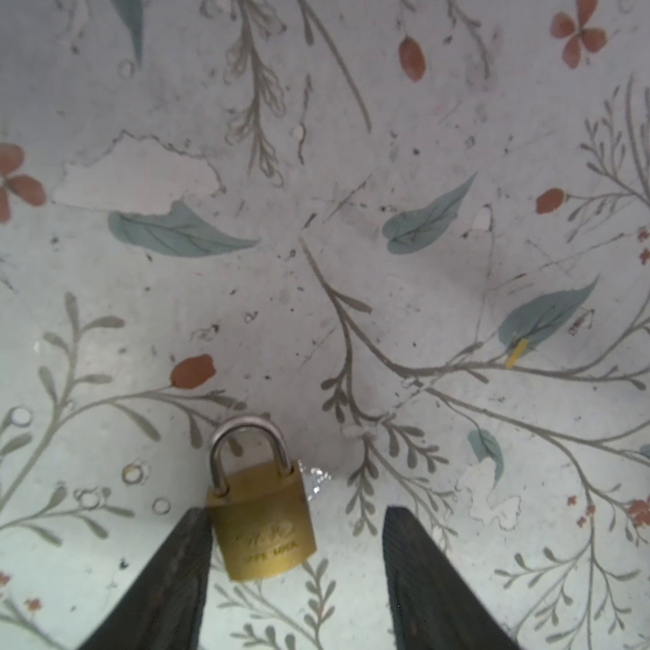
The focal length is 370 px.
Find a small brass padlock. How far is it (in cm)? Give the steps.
Position in the image: (257, 502)
Endpoints: (207, 507), (303, 485)
Apparent size = sqrt((303 - 207)^2 + (507 - 485)^2) = 98 px
True size ≈ 2.4 cm
Distance = focal length * true size / apparent size = 370 * 2.4 / 98 = 9.1 cm
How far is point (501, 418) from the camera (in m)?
0.11
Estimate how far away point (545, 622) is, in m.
0.14
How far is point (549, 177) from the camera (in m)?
0.10
